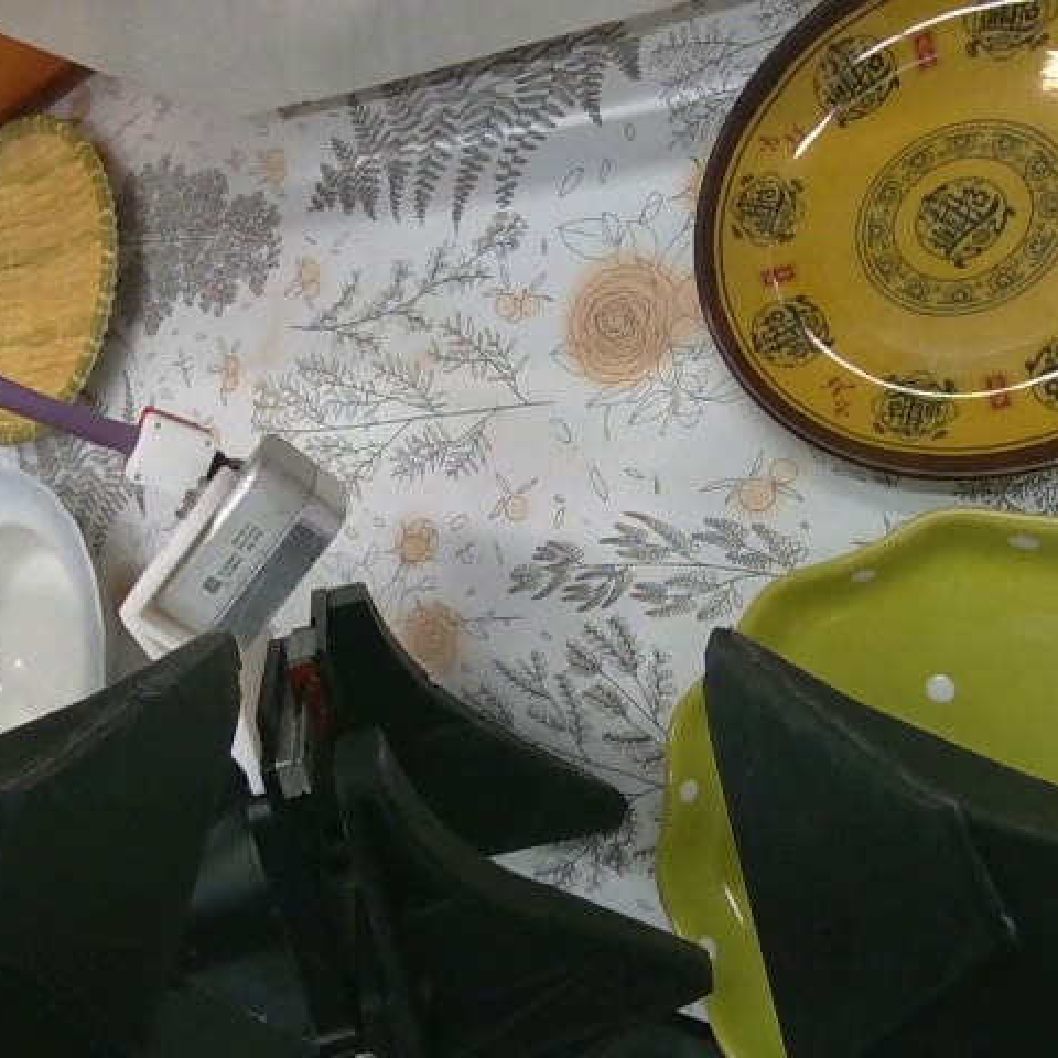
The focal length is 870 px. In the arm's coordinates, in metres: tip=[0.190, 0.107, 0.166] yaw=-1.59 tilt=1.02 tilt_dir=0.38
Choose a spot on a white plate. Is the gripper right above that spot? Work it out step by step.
White plate: pixel (5, 596)
Where the gripper would land: (737, 610)
Offset right in the image ≈ -0.402 m
Offset up in the image ≈ -0.004 m
Image right, in the arm's axes = (cos(yaw), sin(yaw)) = (cos(-1.59), sin(-1.59)) = (-0.019, -1.000)
Image up, in the arm's axes = (-sin(yaw), cos(yaw)) = (1.000, -0.019)
Move = offset right × image right + offset up × image up = -0.402 × (-0.019, -1.000) + (-0.004) × (1.000, -0.019) = (0.004, 0.402) m
New position = tip + move = (0.190, 0.107) + (0.004, 0.402) = (0.194, 0.509) m
Length of the move = √(0.004² + 0.402²) = 0.402 m
Lined up (within 0.02 m)? 0.402 ≥ 0.02, so no
